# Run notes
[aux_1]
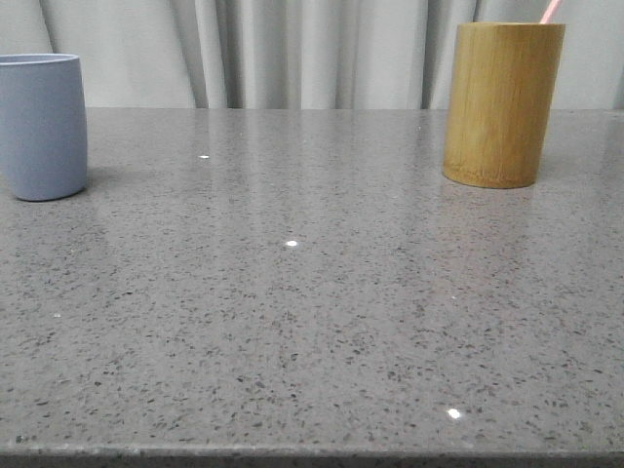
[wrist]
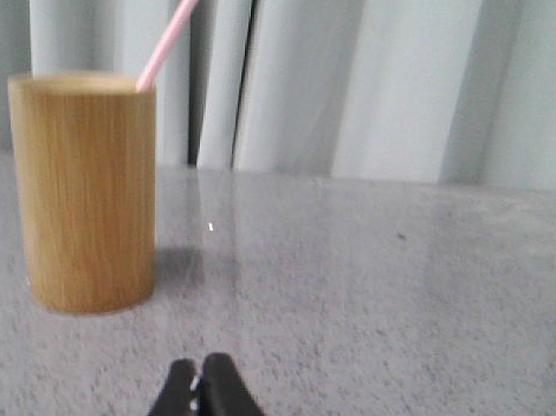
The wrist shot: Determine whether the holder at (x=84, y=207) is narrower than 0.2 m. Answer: yes
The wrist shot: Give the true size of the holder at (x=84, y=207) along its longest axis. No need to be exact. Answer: 0.15 m
